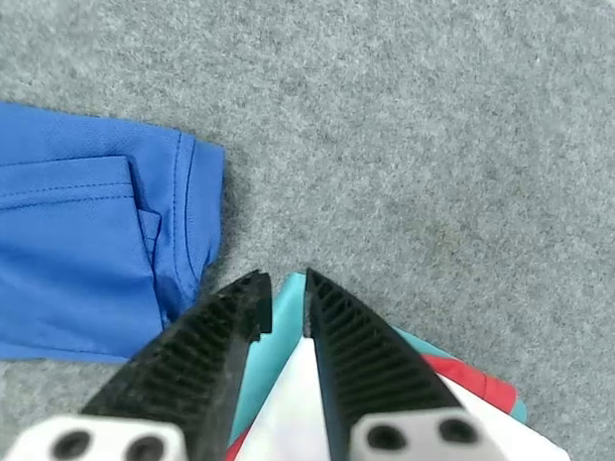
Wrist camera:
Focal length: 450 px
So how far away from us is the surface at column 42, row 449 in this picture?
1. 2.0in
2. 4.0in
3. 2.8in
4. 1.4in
3
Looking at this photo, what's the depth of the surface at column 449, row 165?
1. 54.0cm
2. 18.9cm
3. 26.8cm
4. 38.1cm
3
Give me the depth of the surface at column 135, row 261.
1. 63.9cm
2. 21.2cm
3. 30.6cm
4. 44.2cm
2
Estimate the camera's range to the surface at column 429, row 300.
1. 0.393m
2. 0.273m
2
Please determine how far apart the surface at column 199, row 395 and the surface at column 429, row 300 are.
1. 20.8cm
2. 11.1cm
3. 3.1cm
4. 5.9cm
1
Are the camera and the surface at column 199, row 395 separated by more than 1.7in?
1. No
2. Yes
2
